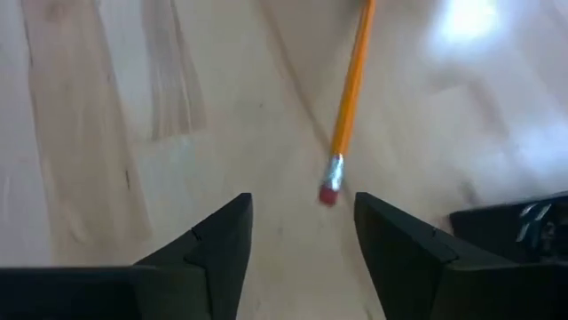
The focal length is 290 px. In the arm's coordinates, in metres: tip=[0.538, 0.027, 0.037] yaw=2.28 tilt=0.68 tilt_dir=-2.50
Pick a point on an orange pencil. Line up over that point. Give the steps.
Orange pencil: at (330, 188)
Spot straight below the gripper: (296, 223)
Gap right in the picture ≈ 0.019 m
Gap up in the picture ≈ 0.019 m
Picture right, in the arm's axes = (cos(yaw), sin(yaw)) = (cos(2.28), sin(2.28)) = (-0.651, 0.759)
Picture up, in the arm's axes = (-sin(yaw), cos(yaw)) = (-0.759, -0.651)
Move = gap right × picture right + gap up × picture up = 0.019 × (-0.651, 0.759) + 0.019 × (-0.759, -0.651) = (-0.027, 0.002) m
Target = tip + move = (0.538, 0.027) + (-0.027, 0.002) = (0.511, 0.029) m
Distance to move = √((-0.027)² + 0.002²) = 0.027 m
Lined up already (within 0.02 m)? 0.027 ≥ 0.02, so no
